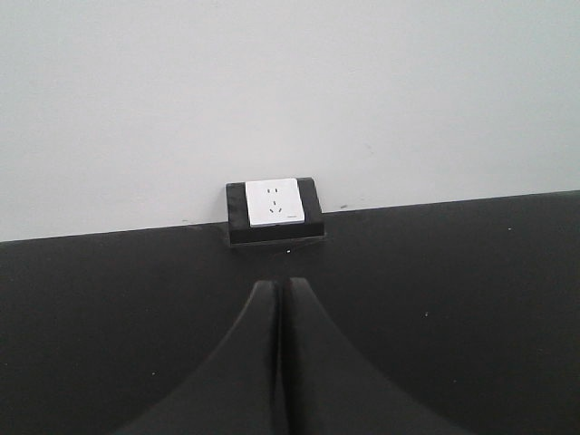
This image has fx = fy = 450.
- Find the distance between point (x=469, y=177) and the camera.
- About 0.795 m
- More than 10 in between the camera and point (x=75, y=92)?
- Yes
